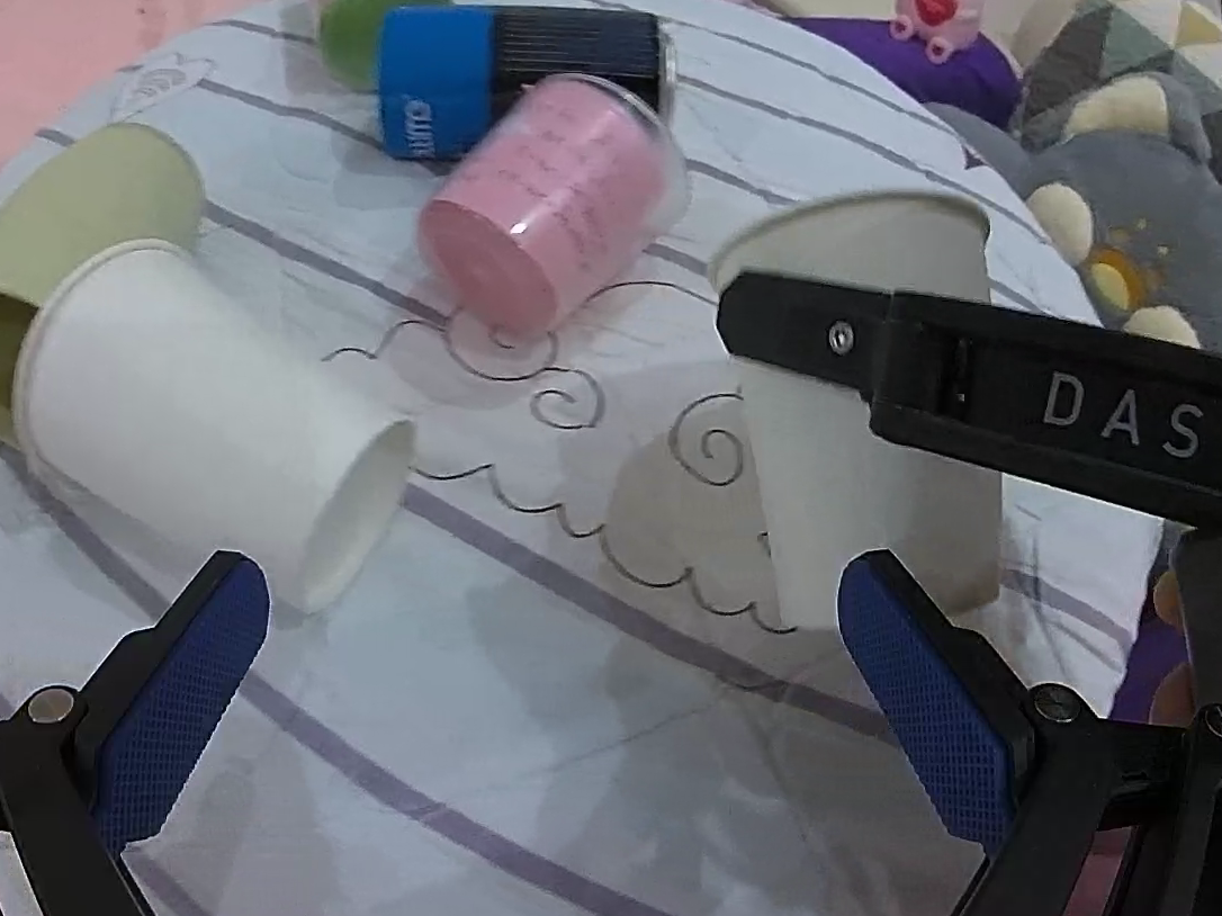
Question: To push the white cup at (154, 392) toward the pink cup at (578, 178), which side of the white cup at (154, 392) does my hand go on, left or right, from the camera's view? Return JSON.
Answer: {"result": "left"}

Question: If the white cup at (154, 392) were knocked straight sideways toward the closer of the photo's left and right edges, which edge would it head for, right or left? Return JSON.
Answer: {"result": "left"}

Question: Consider two claims. First: the white cup at (154, 392) is farther from the lens than the pink cup at (578, 178). Second: the pink cup at (578, 178) is farther from the lens than the white cup at (154, 392). Which one is wrong, the first claim or the second claim? Return JSON.
Answer: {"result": "the first claim"}

Question: At a constant speed, which of the white cup at (154, 392) or the pink cup at (578, 178) would the camera reach sooner if heading straight for it? Return JSON.
Answer: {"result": "the white cup"}

